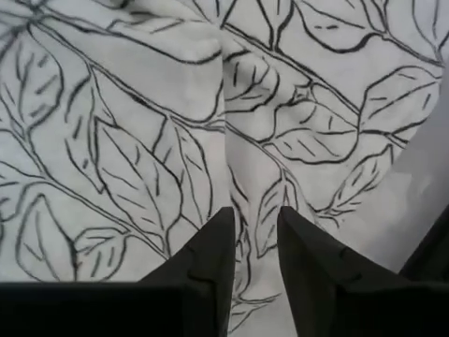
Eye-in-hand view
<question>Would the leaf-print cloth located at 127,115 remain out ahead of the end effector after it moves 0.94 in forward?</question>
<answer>yep</answer>
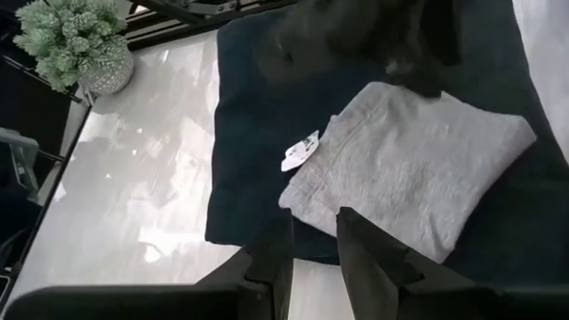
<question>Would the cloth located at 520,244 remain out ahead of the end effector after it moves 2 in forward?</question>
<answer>yep</answer>
